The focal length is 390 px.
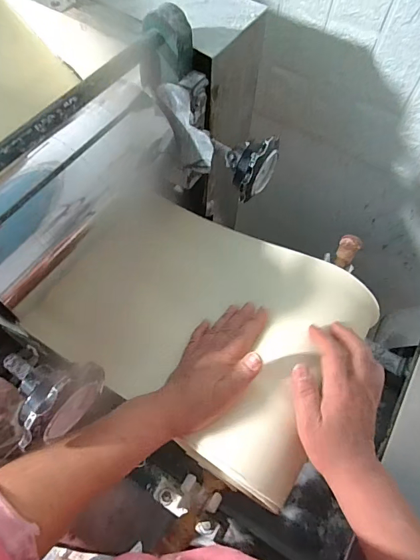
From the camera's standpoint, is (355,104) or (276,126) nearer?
(355,104)

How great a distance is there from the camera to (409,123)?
0.604m

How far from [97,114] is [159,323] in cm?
24.8

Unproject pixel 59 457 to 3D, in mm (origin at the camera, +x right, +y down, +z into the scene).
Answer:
(-122, 144, 311)

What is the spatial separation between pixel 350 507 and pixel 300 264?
263 mm

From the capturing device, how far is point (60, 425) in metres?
0.300

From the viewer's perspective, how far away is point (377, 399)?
398mm

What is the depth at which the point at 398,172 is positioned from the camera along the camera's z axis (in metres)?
0.687

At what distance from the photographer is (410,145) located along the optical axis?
24.76 inches

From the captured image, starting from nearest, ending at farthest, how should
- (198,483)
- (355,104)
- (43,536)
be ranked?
(43,536), (198,483), (355,104)

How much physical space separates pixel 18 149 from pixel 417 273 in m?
0.821

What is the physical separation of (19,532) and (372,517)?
0.925ft

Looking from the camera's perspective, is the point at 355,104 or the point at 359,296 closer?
the point at 359,296

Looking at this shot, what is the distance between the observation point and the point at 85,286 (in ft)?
1.555

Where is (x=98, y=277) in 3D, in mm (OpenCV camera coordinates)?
(-140, -4, 483)

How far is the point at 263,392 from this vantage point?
39.1cm

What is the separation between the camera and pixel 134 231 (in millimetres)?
504

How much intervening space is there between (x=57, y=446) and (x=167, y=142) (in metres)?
0.335

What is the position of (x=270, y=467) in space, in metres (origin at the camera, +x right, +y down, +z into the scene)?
(0.059, 0.181, 0.373)

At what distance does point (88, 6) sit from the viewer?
0.403 meters

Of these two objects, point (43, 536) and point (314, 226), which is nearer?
point (43, 536)

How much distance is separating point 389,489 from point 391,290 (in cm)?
63.1

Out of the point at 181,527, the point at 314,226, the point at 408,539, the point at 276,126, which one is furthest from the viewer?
the point at 314,226
